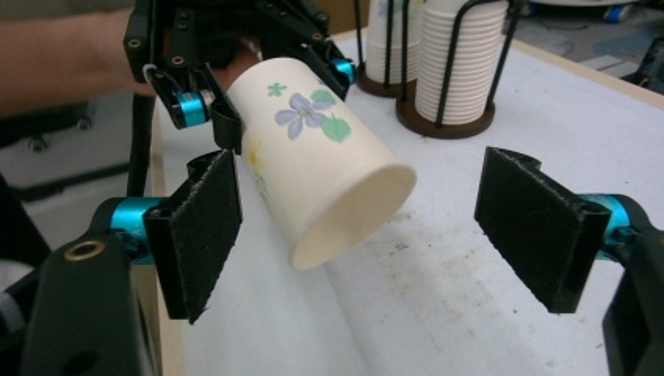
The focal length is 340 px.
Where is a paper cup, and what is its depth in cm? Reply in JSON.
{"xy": [335, 184], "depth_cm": 12.1}
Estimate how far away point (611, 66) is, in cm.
186.5
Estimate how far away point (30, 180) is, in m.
1.395
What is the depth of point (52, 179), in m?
1.391
